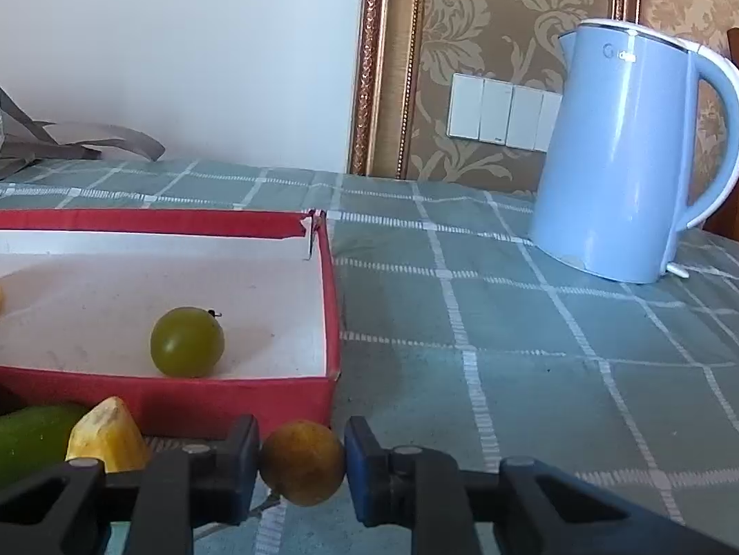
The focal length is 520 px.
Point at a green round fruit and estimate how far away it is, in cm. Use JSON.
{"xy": [188, 341], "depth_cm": 23.3}
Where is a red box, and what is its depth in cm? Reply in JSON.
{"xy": [266, 267], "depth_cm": 35.7}
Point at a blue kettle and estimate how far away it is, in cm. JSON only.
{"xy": [611, 211], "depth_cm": 39.6}
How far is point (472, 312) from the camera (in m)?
0.336
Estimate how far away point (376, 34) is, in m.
0.616
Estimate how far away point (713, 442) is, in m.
0.214
